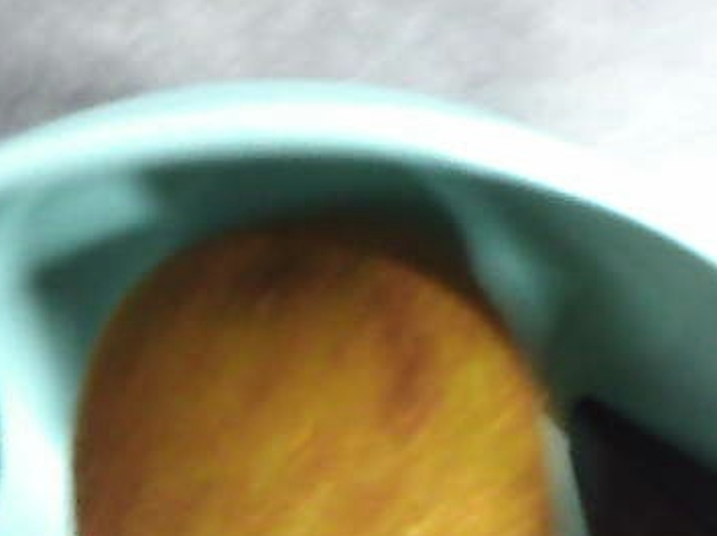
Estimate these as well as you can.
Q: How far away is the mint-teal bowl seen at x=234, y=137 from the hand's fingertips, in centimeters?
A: Approx. 6.2 centimeters.
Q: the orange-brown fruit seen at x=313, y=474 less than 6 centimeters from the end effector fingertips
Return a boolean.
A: True
